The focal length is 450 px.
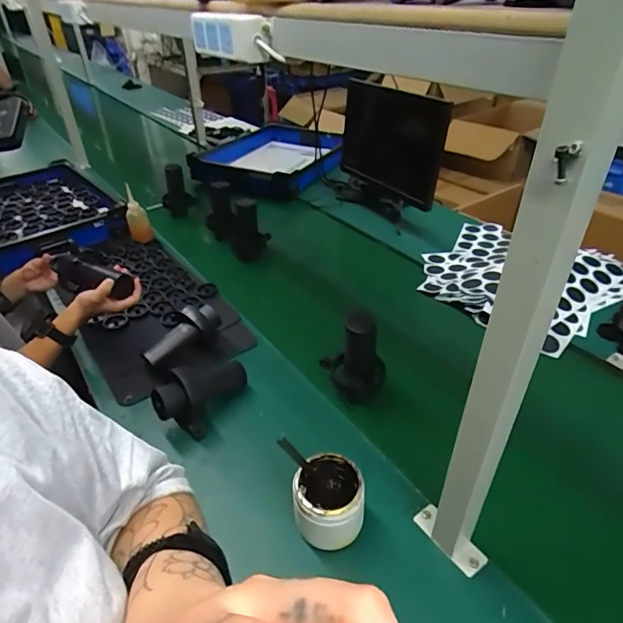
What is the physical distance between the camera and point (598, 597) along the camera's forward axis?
2.238ft

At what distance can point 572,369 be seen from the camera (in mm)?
867

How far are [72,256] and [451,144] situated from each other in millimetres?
1689

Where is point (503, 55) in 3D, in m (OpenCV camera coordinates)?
(0.148, -0.197, 0.347)

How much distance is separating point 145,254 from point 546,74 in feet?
3.408

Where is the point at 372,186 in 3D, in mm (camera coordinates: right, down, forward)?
(192, -392, 1417)

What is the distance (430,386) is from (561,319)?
372 mm

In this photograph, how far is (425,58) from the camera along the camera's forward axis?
394mm

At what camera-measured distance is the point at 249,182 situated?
150.3 cm

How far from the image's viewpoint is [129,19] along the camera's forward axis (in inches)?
37.32

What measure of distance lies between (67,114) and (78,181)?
0.409 metres

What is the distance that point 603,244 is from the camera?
141.5 centimetres

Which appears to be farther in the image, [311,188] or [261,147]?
[261,147]

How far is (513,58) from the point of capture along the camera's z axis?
348 mm

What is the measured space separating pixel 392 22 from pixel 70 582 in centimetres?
45.5

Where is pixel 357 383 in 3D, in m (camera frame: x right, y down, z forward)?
(0.080, 0.127, 0.790)

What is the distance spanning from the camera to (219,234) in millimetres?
1217

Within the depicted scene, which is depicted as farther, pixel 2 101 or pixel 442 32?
pixel 2 101

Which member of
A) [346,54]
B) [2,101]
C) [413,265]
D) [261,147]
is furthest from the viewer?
[261,147]

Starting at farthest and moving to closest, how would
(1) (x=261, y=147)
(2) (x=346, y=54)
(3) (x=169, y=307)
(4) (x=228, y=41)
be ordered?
(1) (x=261, y=147), (3) (x=169, y=307), (4) (x=228, y=41), (2) (x=346, y=54)

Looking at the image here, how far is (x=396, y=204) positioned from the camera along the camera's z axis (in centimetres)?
141.6

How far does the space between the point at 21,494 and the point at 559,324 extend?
3.258 feet
